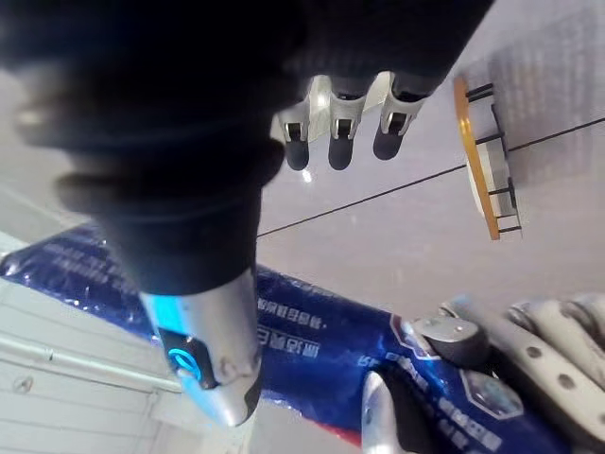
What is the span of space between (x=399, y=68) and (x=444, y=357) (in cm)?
9.1

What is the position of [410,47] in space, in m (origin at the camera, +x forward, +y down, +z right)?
(0.073, -0.049, 0.030)

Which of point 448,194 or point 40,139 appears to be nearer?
point 40,139

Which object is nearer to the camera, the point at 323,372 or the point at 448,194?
the point at 323,372

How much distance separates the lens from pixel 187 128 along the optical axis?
0.05 m

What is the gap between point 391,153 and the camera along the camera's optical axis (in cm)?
18.1

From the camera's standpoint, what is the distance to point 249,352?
83mm

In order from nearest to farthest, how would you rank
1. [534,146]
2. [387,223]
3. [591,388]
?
[591,388] < [534,146] < [387,223]

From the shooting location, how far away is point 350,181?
23.93 inches

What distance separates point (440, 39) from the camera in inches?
2.89

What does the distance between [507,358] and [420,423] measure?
3.6 centimetres

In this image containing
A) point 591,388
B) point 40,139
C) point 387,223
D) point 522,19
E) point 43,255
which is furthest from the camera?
point 387,223

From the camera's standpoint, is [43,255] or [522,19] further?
[522,19]

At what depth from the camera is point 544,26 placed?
0.36 metres

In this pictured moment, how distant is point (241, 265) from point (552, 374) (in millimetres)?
100

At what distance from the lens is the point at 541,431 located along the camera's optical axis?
7.6 centimetres

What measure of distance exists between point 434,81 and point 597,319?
0.10 m

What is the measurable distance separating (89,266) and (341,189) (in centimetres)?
55.9

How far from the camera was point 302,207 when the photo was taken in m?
0.69

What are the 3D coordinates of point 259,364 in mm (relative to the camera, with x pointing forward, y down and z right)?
(91, 41, -11)

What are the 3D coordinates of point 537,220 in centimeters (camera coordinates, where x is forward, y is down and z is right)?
(67.2, -4.0, 57.6)

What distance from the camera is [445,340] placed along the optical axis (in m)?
0.10

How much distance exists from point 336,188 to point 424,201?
0.21 m
